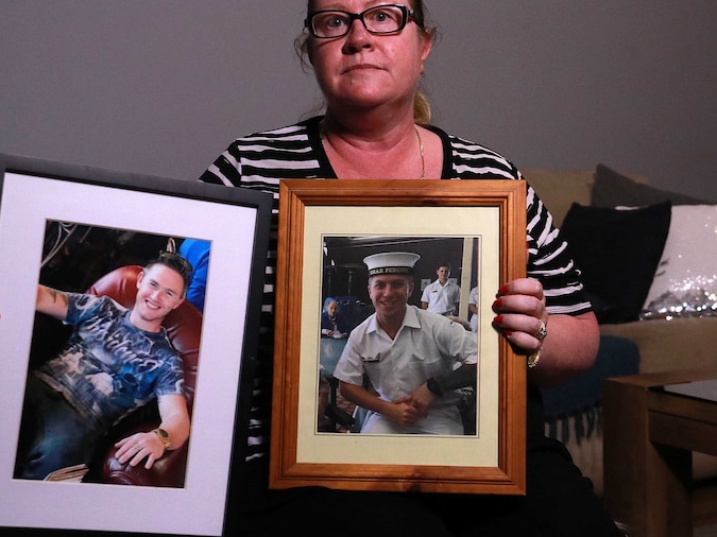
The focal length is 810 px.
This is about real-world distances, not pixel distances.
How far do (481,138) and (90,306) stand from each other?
250 centimetres

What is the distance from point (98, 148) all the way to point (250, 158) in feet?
4.90

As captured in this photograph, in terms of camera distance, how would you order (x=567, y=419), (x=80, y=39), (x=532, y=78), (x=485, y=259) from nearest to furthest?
(x=485, y=259) < (x=567, y=419) < (x=80, y=39) < (x=532, y=78)

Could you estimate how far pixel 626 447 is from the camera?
1441 mm

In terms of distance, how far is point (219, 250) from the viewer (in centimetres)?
91

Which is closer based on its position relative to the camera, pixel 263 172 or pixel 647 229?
pixel 263 172

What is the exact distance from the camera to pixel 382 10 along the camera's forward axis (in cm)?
111

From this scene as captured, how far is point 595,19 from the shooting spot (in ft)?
11.3

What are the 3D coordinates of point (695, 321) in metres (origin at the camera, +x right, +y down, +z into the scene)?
(0.96, 0.15, 2.30)

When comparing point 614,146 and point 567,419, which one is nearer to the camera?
point 567,419

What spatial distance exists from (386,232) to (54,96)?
1770 millimetres

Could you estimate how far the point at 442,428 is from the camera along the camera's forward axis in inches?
35.7

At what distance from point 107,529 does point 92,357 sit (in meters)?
0.18

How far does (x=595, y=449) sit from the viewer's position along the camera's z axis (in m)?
2.00

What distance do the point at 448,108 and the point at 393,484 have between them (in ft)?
7.85

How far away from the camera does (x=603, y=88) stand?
11.4 feet

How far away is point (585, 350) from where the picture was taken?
1.10 meters

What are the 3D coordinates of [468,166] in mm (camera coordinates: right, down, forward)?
(160, -148, 1176)

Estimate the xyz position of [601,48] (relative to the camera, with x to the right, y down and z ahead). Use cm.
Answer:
(104, -94, 345)

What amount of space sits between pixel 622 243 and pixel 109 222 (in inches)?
76.3

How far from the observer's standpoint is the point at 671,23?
3664 millimetres

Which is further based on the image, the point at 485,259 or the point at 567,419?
the point at 567,419

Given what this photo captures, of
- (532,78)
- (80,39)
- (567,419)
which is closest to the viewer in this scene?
(567,419)
